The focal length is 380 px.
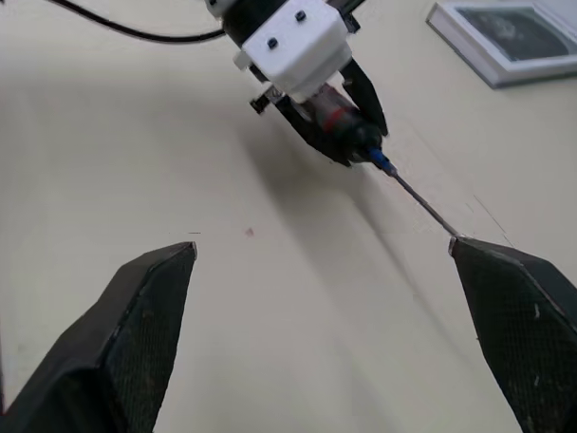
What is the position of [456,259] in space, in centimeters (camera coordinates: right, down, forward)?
(4.5, 1.2, 9.9)

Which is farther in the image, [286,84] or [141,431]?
[286,84]

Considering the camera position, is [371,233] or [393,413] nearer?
[393,413]

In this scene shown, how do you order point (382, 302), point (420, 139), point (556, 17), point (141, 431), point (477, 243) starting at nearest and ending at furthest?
point (141, 431), point (477, 243), point (382, 302), point (420, 139), point (556, 17)

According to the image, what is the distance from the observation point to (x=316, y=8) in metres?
0.20

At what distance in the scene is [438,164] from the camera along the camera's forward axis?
14.39 inches

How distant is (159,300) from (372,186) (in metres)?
0.27

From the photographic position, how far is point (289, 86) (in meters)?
0.21

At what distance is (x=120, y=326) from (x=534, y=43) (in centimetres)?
63.9

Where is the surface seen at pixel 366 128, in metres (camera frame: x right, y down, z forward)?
(0.057, -0.063, 0.273)

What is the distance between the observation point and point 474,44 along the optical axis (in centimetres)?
48.9

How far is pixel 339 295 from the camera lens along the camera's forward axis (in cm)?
25.9

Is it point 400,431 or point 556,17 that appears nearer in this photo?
point 400,431

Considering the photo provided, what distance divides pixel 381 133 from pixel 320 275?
115mm

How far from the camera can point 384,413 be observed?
215mm

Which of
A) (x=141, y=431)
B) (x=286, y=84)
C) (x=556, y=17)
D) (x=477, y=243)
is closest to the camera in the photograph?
(x=141, y=431)

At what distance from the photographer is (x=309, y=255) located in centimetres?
27.3

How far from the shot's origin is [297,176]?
314 millimetres

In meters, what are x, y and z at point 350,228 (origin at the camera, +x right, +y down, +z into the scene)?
(0.049, 0.010, 0.295)

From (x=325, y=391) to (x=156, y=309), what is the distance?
6.70 inches

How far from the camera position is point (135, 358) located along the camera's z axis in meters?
0.06

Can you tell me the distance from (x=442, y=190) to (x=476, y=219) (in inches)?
1.54

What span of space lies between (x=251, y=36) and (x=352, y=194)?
0.15 meters
